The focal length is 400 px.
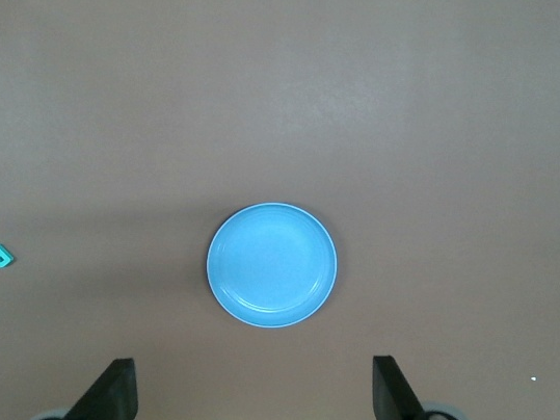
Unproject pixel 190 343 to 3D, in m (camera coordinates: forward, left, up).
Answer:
(0.648, 0.145, -0.217)

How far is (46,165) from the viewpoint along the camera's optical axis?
0.595 meters

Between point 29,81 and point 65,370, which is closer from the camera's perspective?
point 29,81

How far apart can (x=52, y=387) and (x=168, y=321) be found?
0.225 meters

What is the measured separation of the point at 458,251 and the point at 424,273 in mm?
65

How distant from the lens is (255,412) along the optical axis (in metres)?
0.671

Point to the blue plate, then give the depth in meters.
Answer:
(271, 264), 0.627 meters

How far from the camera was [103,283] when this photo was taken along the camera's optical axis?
2.056ft

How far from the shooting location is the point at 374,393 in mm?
144

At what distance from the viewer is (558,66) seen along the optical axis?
0.595 m

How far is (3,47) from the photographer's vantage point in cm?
56.8

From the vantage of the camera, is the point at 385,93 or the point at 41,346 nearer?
the point at 385,93

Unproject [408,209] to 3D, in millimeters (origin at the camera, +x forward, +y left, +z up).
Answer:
(623, -200, 1)

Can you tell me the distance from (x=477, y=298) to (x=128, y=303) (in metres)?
0.563

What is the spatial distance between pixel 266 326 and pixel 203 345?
114 mm

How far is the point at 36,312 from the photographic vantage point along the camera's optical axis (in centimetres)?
63.0

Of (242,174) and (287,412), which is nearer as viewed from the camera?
(242,174)

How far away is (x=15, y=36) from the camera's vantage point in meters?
0.566
